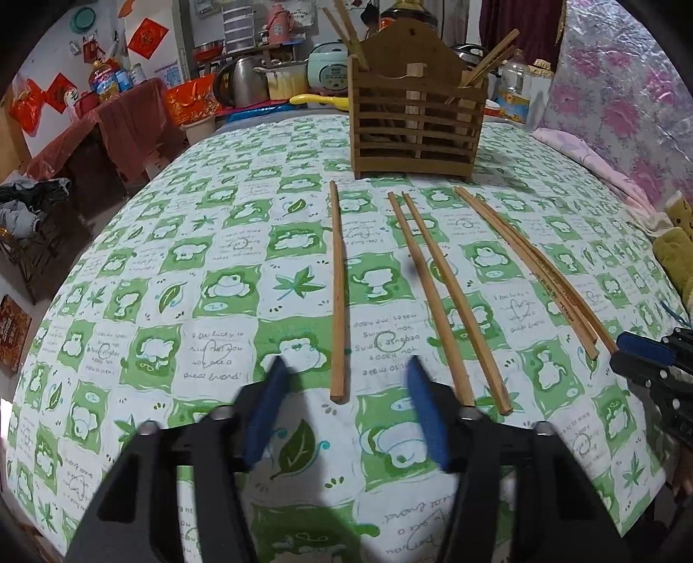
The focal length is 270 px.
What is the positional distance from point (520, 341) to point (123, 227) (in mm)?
403

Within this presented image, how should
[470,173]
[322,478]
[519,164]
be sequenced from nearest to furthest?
1. [322,478]
2. [470,173]
3. [519,164]

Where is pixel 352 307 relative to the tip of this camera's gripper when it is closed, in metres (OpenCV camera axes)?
(0.003, -0.028, 0.020)

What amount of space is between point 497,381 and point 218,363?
145 millimetres

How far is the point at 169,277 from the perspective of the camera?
168 millimetres

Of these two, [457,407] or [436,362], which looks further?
[436,362]

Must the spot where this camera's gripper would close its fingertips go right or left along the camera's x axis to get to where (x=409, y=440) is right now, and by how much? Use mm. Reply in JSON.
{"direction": "right", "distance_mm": 27}

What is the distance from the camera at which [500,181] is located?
0.934 feet

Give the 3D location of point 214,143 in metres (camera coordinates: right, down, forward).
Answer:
(-0.281, -0.320, 0.443)

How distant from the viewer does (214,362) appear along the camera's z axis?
12.4 centimetres

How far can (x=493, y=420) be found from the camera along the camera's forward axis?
0.104m

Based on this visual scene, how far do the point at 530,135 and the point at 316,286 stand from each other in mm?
798

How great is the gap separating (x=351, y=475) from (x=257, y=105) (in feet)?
3.622

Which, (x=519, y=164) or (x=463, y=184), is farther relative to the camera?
(x=519, y=164)

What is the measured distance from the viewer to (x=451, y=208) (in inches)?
9.03

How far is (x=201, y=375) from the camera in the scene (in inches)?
4.68

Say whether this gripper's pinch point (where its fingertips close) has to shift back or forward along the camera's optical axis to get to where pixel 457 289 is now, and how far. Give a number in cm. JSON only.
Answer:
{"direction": "forward", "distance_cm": 2.7}

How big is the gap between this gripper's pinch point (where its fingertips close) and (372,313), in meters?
0.033

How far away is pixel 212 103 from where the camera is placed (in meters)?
1.342

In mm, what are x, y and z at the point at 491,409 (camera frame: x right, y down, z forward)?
(70, 56, 107)

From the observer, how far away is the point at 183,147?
1680 millimetres

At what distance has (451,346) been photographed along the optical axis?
13.3 cm

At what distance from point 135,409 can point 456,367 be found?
0.573 ft

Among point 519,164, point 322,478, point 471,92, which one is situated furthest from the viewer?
point 519,164

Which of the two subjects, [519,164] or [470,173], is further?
[519,164]

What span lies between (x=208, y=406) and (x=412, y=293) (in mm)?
129

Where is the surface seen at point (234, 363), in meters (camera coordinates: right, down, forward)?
(-0.058, 0.035, 0.125)
